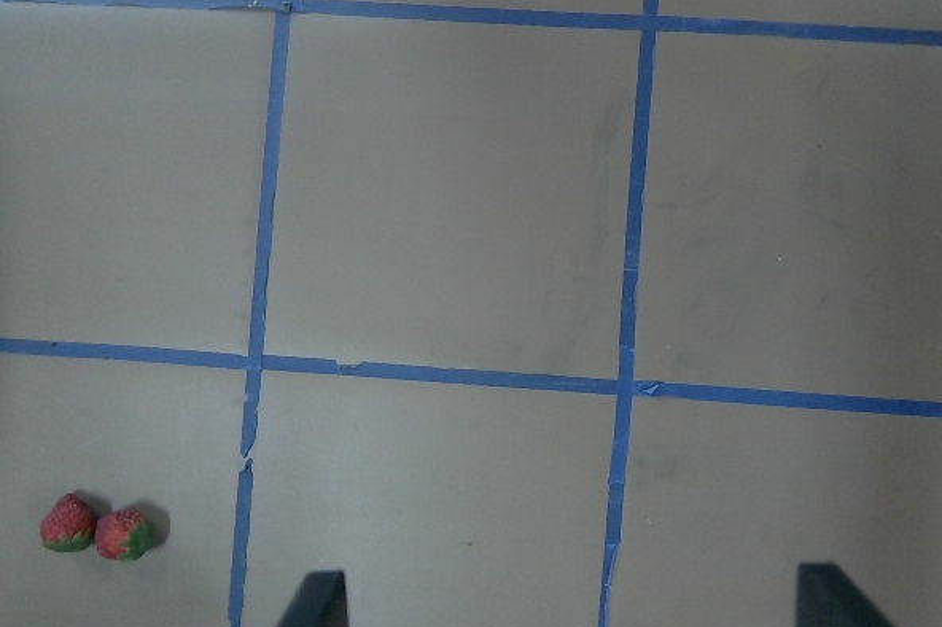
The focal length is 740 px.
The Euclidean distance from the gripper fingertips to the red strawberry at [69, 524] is 43.2cm.
